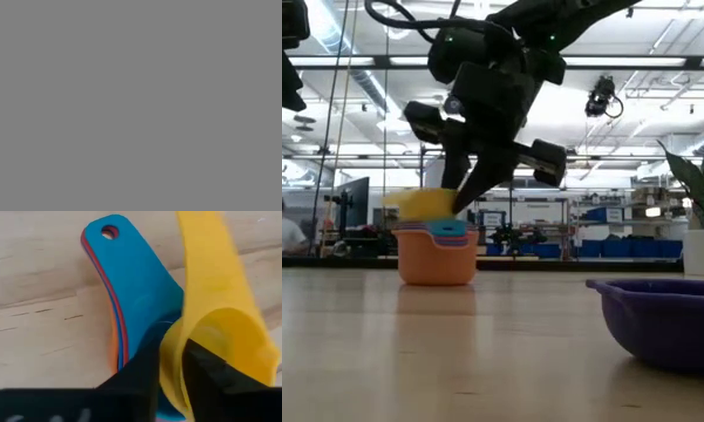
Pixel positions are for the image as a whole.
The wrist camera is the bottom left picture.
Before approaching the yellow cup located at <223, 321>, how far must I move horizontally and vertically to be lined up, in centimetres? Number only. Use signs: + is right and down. 2.9, -0.9
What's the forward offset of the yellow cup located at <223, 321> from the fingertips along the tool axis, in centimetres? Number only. 0.9
